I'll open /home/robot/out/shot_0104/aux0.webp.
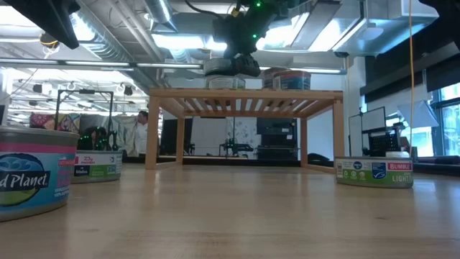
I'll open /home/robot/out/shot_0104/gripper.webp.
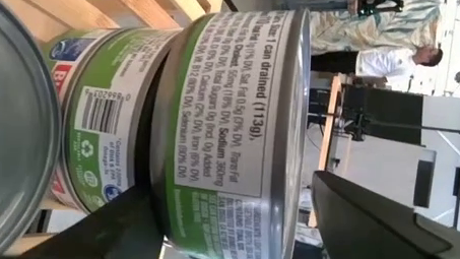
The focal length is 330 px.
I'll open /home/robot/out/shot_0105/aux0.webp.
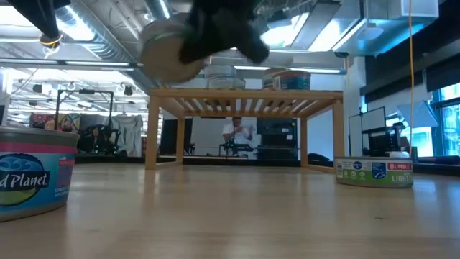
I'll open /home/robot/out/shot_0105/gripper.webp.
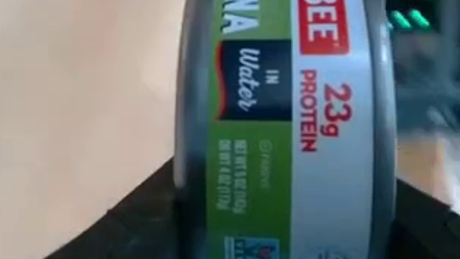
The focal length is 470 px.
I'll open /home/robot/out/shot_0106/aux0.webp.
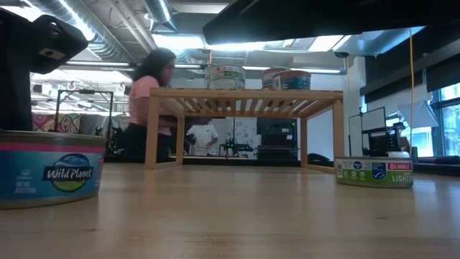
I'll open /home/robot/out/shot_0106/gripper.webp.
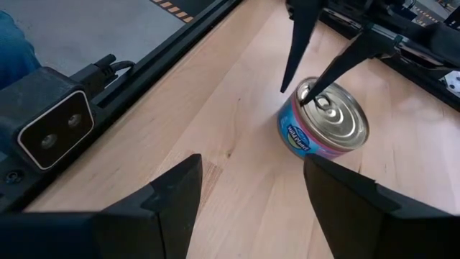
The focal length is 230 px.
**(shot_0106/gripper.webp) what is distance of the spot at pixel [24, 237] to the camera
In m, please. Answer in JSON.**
{"answer_m": 0.037}

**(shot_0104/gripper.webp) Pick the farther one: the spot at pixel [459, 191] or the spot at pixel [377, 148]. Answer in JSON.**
{"answer": "spot at pixel [377, 148]"}

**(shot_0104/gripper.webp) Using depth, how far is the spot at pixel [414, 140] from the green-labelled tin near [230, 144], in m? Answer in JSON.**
{"answer_m": 3.792}

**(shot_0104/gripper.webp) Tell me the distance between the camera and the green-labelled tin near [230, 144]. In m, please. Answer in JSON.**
{"answer_m": 0.080}

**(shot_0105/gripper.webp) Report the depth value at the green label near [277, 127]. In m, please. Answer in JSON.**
{"answer_m": 0.076}

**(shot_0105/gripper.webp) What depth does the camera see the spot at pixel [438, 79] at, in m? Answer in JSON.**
{"answer_m": 3.259}

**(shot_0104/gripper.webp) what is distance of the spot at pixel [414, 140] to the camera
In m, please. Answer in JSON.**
{"answer_m": 3.407}

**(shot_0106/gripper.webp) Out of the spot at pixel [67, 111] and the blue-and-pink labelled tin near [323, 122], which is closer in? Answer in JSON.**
{"answer": "spot at pixel [67, 111]"}

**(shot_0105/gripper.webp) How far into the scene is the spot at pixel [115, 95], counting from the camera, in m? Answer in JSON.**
{"answer_m": 0.292}

